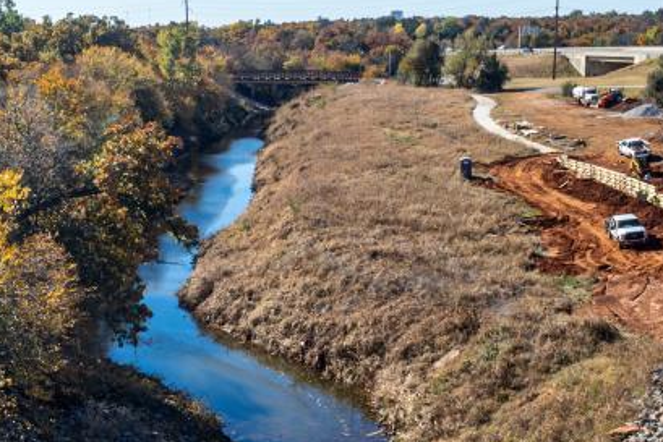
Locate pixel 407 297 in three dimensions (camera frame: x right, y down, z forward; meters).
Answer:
(3.13, 3.17, 40.71)

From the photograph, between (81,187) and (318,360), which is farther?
(318,360)

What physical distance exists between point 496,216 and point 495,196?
4131mm

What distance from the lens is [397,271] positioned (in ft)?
142

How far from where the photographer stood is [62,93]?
43178mm

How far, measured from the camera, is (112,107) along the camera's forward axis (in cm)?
6625

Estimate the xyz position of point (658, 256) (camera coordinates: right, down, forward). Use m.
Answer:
(14.13, 1.59, 43.10)

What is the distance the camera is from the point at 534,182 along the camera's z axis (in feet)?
197

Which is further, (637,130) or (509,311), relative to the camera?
(637,130)

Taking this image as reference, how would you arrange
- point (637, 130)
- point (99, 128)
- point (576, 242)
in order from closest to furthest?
point (99, 128)
point (576, 242)
point (637, 130)

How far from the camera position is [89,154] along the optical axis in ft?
121

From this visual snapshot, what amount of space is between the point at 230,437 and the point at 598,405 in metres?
12.4

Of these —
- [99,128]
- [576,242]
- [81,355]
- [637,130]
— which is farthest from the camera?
[637,130]

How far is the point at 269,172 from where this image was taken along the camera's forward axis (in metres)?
77.6

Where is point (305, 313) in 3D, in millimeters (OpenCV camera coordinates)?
(-1127, 4011, 42494)

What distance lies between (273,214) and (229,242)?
3.97 meters

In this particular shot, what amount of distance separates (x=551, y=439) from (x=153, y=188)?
15.3 metres

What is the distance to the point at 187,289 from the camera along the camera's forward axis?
49408 mm

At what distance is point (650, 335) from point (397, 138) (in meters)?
46.2

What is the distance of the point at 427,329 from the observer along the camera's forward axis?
38.0 metres

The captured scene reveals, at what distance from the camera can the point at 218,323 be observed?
149ft

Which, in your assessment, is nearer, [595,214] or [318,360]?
[318,360]

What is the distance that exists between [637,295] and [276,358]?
48.1 feet
